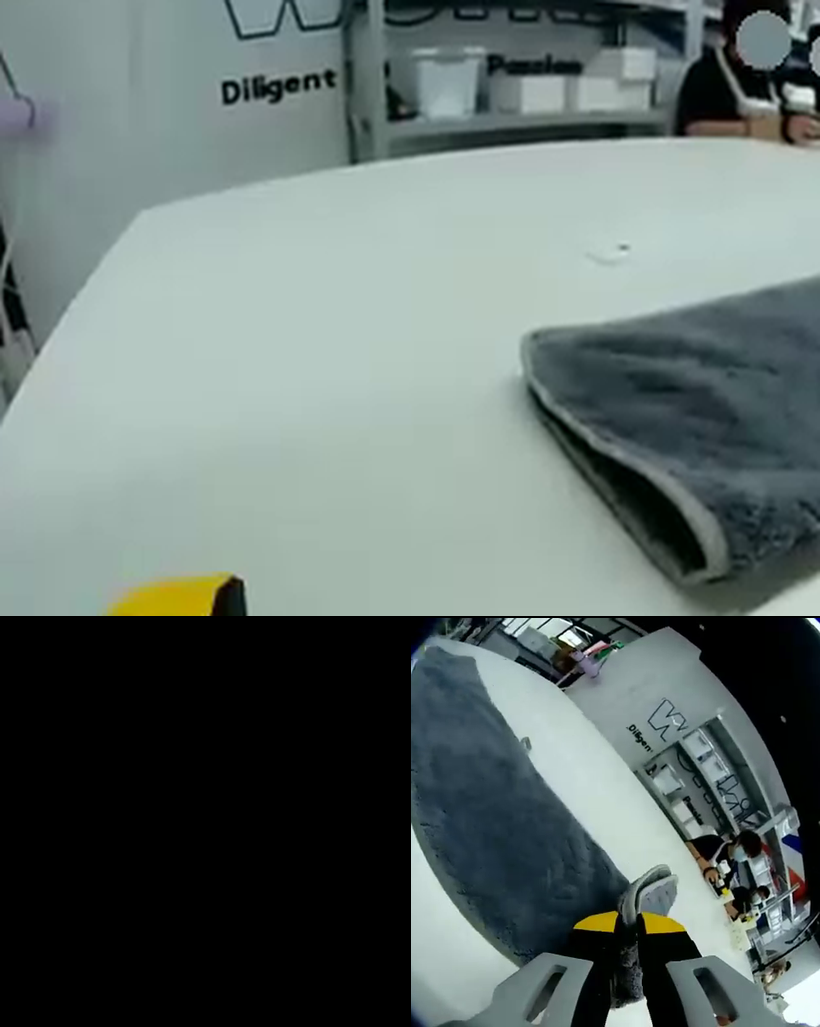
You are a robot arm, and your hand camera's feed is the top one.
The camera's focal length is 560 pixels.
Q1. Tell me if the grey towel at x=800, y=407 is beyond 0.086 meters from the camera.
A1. Yes

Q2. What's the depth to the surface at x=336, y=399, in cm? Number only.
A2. 27.6

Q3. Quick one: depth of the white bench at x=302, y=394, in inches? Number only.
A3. 11.2

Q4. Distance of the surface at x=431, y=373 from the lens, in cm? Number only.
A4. 29.0

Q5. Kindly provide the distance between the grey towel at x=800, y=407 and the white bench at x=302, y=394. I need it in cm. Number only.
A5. 24.2

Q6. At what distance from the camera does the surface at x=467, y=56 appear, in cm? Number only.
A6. 211.9

